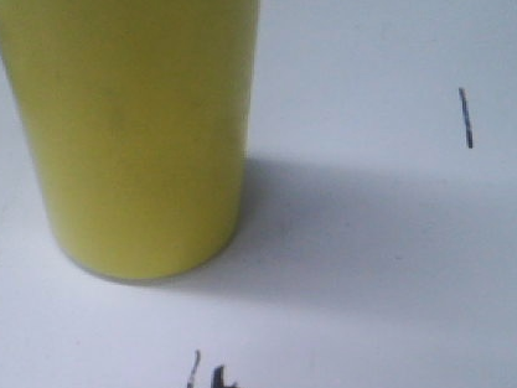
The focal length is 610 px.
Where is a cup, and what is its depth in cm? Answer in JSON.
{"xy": [130, 79], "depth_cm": 12.6}
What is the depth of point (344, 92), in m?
0.253
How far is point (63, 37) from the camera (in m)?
0.120
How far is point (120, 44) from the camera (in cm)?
12.0
